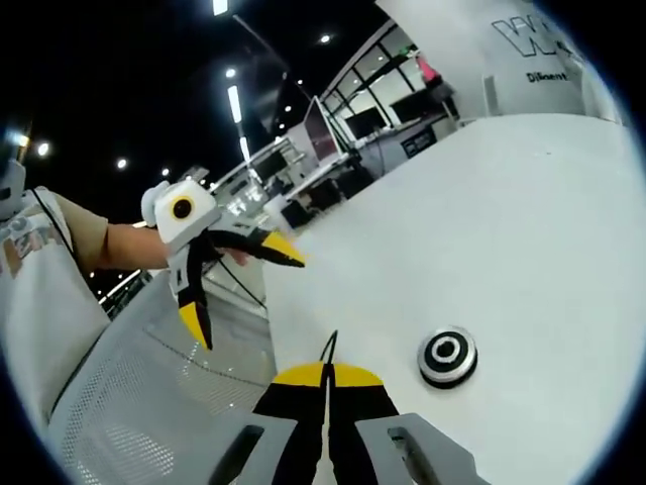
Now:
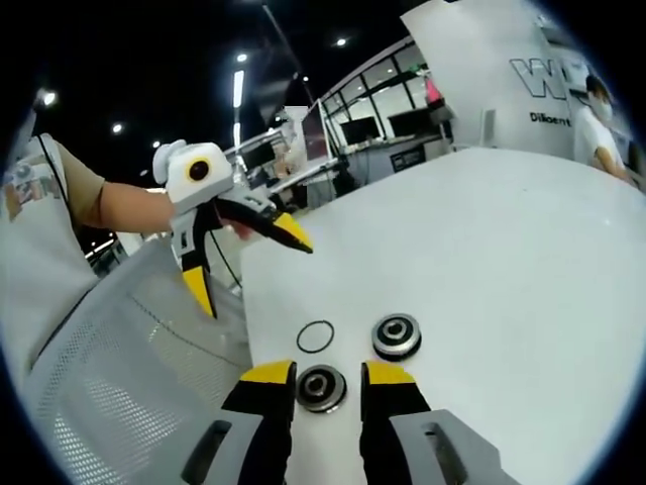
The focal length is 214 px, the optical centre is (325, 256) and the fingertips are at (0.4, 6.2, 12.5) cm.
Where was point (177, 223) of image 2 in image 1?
[172, 261]
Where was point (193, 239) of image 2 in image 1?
[187, 276]
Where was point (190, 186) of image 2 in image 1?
[177, 225]
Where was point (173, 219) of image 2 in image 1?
[169, 258]
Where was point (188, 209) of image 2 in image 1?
[181, 246]
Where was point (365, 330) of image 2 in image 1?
[406, 354]
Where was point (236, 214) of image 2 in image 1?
[229, 242]
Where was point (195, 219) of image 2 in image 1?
[188, 255]
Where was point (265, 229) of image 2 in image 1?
[258, 251]
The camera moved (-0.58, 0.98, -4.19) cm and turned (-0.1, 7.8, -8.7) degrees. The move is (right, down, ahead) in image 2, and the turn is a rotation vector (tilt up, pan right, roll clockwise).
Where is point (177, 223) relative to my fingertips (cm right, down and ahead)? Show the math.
Match in image 1: (172, 261)
Lens distortion: large, but it mostly cancels out here
Without the rotation = (172, 261) rotated by (0.1, -7.8, 8.7) degrees = (124, 233)
Disparity in x = 124 - 177 = -53 px
Pixels from centre = 124 - 325 = -201 px
Depth = (focal length · move right - pixels from centre · move ahead) / disparity = (214 · (-0.58) - (-201) · (-4.19)) / (-53) = (-124.12 - 842.19) / (-53) = -966.31 / (-53) = 18.2 cm
Right of the camera ≈ -15.5 cm
Down from the camera ≈ -3.4 cm
Offset = (right, down, depth) - fingertips = (-15.5, -3.4, 18.2) - (0.4, 6.2, 12.5) = (-15.9, -9.6, 5.7) cm
Would closing now pinch that exact spot? no
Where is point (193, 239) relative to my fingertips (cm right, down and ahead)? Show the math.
Match in image 1: (187, 276)
Lens distortion: large, but it mostly cancels out here
Without the rotation = (187, 276) rotated by (0.1, -7.8, 8.7) degrees = (140, 252)
Disparity in x = 140 - 193 = -53 px
Pixels from centre = 140 - 325 = -185 px
Depth = (focal length · move right - pixels from centre · move ahead) / disparity = (214 · (-0.58) - (-185) · (-4.19)) / (-53) = (-124.12 - 775.15) / (-53) = -899.27 / (-53) = 17.0 cm
Right of the camera ≈ -12.2 cm
Down from the camera ≈ -1.5 cm
Offset = (right, down, depth) - fingertips = (-12.2, -1.5, 17.0) - (0.4, 6.2, 12.5) = (-12.6, -7.7, 4.5) cm
Would closing now pinch that exact spot? no
